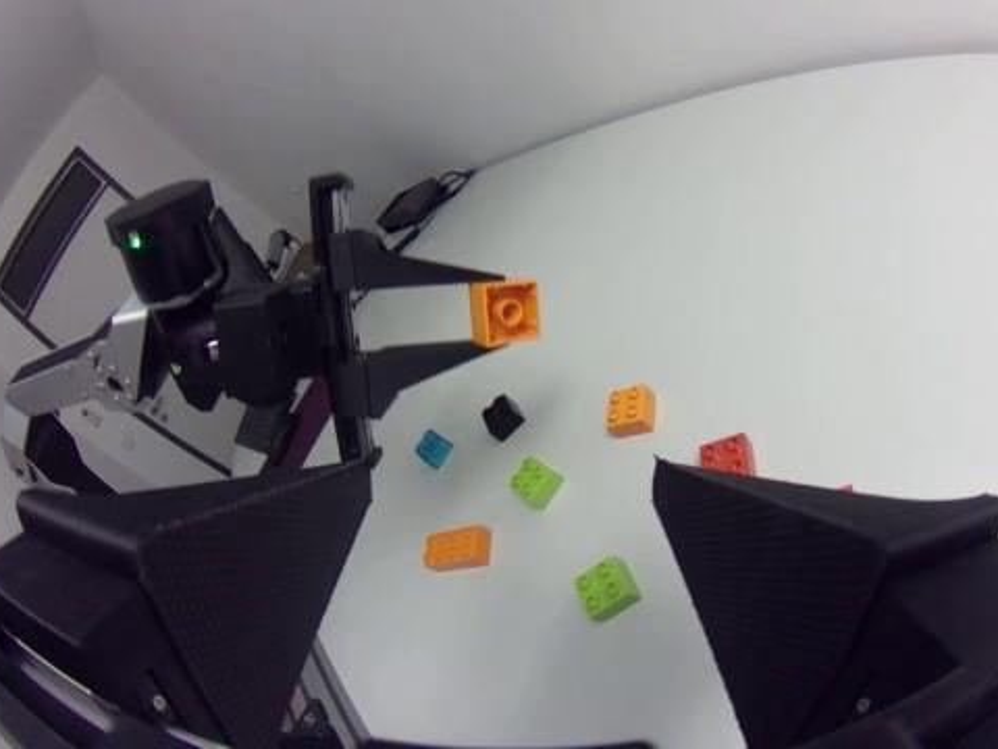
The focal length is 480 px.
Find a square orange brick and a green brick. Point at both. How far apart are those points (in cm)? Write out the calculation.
Square orange brick: at (506, 308), depth ≈ 24.9 cm
Green brick: at (608, 589), depth ≈ 26.1 cm
Offset in the image plane ≈ 17.9 cm
Depth offset = 26.1 - 24.9 = 1.2 cm
Distance = √(offset in the image plane² + depth offset²) = √(17.9² + 1.2²) = 17.9 cm
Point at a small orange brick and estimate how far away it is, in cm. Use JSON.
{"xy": [456, 548], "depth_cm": 37.1}
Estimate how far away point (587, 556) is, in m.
0.310
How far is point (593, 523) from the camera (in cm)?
32.3
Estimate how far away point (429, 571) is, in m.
0.405
